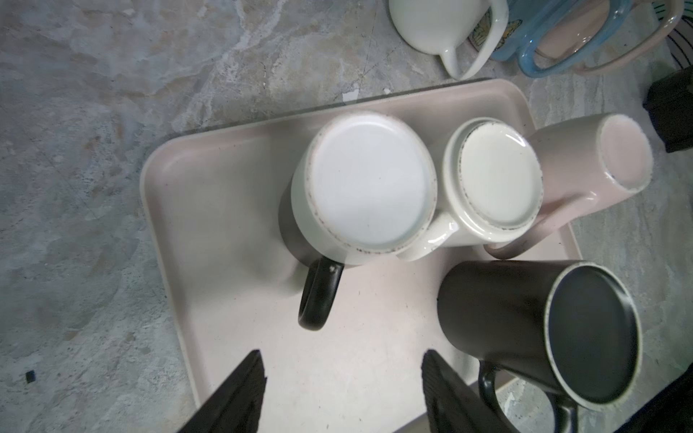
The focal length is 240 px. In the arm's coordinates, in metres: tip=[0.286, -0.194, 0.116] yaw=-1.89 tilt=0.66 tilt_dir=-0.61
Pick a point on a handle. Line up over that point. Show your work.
Handle: pixel (326, 269)
Where the gripper would land: (318, 328)
Error right in the image ≈ 0.003 m
Error up in the image ≈ 0.034 m
Image right, in the arm's axes = (cos(yaw), sin(yaw)) = (cos(-1.89), sin(-1.89)) = (-0.314, -0.949)
Image up, in the arm's axes = (-sin(yaw), cos(yaw)) = (0.949, -0.314)
Move = error right × image right + error up × image up = 0.003 × (-0.314, -0.949) + 0.034 × (0.949, -0.314) = (0.031, -0.014) m
Target = tip + move = (0.286, -0.194) + (0.031, -0.014) = (0.317, -0.208) m
Length of the move = √(0.031² + (-0.014)²) = 0.034 m
Lined up to begin with (within 0.02 m)? 0.034 ≥ 0.02, so no
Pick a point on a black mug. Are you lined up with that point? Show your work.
Black mug: pixel (547, 322)
Where the gripper would land: (318, 328)
Error right in the image ≈ 0.125 m
Error up in the image ≈ 0.005 m
Image right, in the arm's axes = (cos(yaw), sin(yaw)) = (cos(-1.89), sin(-1.89)) = (-0.314, -0.949)
Image up, in the arm's axes = (-sin(yaw), cos(yaw)) = (0.949, -0.314)
Move = error right × image right + error up × image up = 0.125 × (-0.314, -0.949) + 0.005 × (0.949, -0.314) = (-0.035, -0.120) m
Target = tip + move = (0.286, -0.194) + (-0.035, -0.120) = (0.251, -0.314) m
Length of the move = √((-0.035)² + (-0.120)²) = 0.125 m
Lined up (within 0.02 m)? 0.125 ≥ 0.02, so no
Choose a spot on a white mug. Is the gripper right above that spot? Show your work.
White mug: pixel (434, 24)
Where the gripper would land: (318, 328)
Error right in the image ≈ 0.108 m
Error up in the image ≈ 0.245 m
Image right, in the arm's axes = (cos(yaw), sin(yaw)) = (cos(-1.89), sin(-1.89)) = (-0.314, -0.949)
Image up, in the arm's axes = (-sin(yaw), cos(yaw)) = (0.949, -0.314)
Move = error right × image right + error up × image up = 0.108 × (-0.314, -0.949) + 0.245 × (0.949, -0.314) = (0.199, -0.179) m
Target = tip + move = (0.286, -0.194) + (0.199, -0.179) = (0.485, -0.373) m
Length of the move = √(0.199² + (-0.179)²) = 0.268 m
Lined up (within 0.02 m)? 0.268 ≥ 0.02, so no
